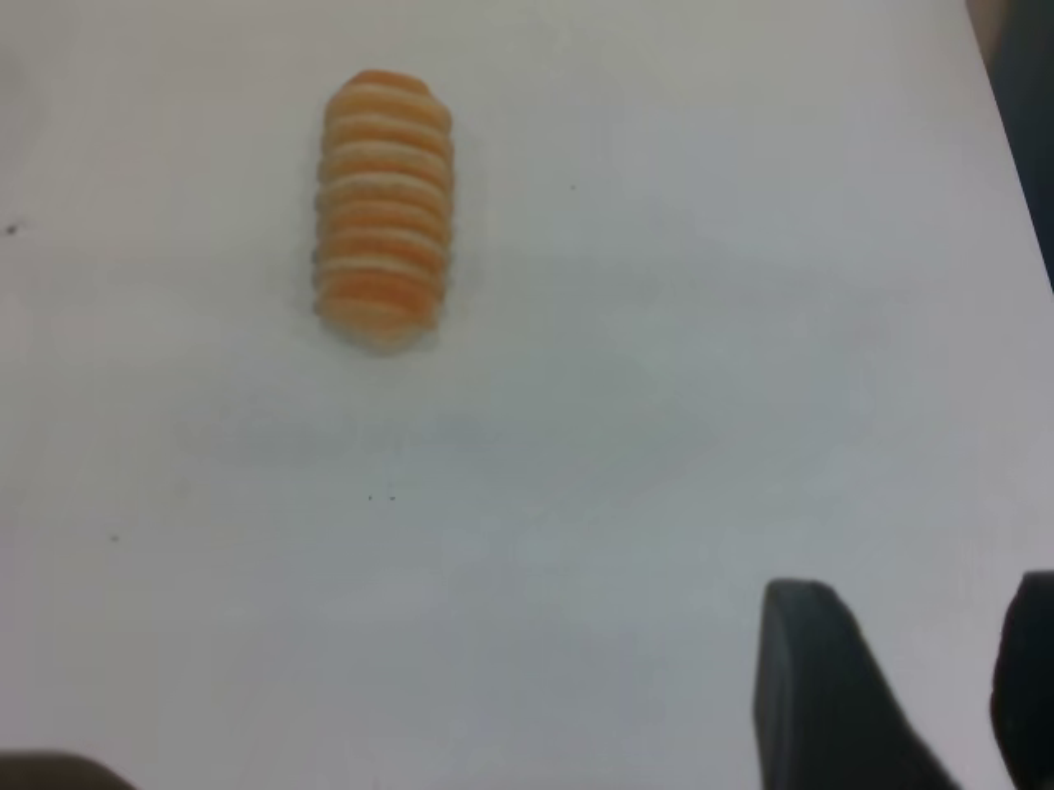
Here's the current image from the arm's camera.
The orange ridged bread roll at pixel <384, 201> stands 0.042 meters high.
